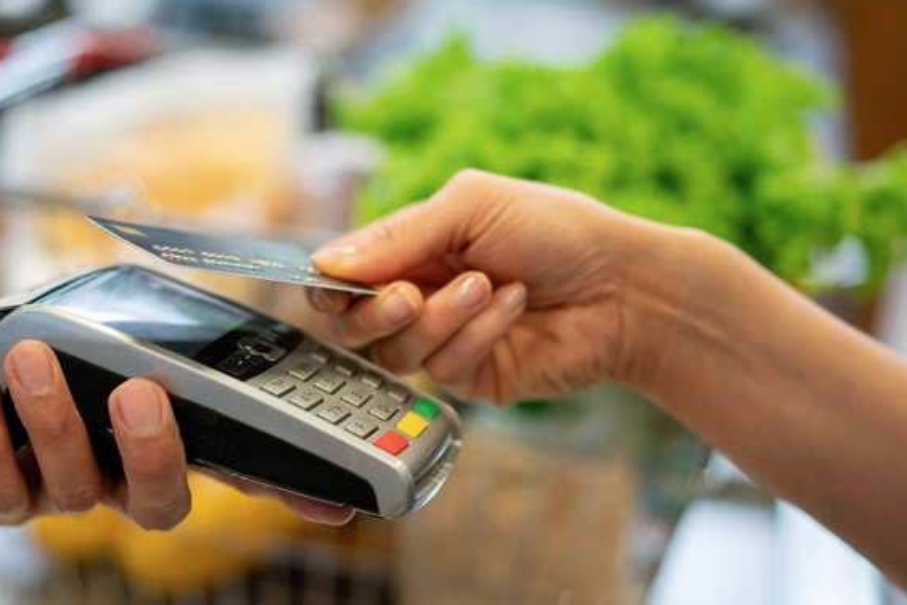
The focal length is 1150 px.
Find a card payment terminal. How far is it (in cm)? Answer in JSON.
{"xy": [217, 386], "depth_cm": 32.9}
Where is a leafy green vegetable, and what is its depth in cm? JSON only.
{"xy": [648, 142], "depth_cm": 51.0}
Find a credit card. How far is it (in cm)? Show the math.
Position in the image: (227, 255)
Edges: (89, 219), (375, 290)
Span in pixels = √((375 - 89)² + (290 - 219)²) = 295 px
Physical span ≈ 8.9 cm
Distance = focal length × physical span / span in pixels = 1150 × 8.9 / 295 = 34.7 cm
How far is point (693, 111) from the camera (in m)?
0.52
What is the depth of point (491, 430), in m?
0.49
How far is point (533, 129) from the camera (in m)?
0.52
